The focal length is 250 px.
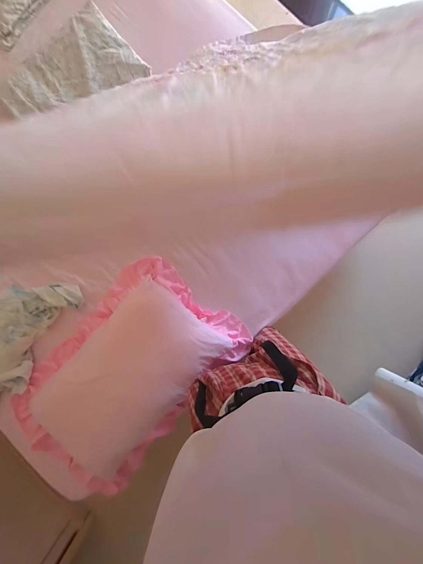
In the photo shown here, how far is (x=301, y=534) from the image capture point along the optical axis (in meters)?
0.205

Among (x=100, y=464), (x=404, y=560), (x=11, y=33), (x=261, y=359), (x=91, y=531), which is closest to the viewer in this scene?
(x=404, y=560)

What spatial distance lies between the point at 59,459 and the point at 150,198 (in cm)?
98.7

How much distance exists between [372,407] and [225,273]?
0.928 m

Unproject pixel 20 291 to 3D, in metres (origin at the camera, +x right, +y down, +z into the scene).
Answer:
(-0.716, 0.036, 0.934)

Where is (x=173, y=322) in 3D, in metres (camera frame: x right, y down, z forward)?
(-0.126, 0.133, 0.819)

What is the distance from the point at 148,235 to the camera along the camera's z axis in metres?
0.910

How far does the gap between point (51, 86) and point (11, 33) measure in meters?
0.330

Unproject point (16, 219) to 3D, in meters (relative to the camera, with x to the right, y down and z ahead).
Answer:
(-0.700, -0.226, 0.897)

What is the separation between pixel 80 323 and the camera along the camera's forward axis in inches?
36.55

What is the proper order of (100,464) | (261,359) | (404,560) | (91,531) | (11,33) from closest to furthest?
(404,560) → (261,359) → (100,464) → (11,33) → (91,531)

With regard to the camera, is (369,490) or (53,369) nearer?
(369,490)

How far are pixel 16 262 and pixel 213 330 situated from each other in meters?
0.779

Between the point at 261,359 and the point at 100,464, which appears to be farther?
the point at 100,464

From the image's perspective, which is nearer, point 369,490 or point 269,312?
point 369,490

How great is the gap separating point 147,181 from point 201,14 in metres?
0.763

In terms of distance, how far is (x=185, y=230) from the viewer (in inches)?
35.59

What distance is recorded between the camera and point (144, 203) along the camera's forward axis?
0.879 m

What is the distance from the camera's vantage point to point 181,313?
0.839m

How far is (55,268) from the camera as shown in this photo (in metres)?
0.947

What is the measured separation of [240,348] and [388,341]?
964mm

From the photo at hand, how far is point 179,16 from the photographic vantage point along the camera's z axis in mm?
1017

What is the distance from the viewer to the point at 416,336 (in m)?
1.318
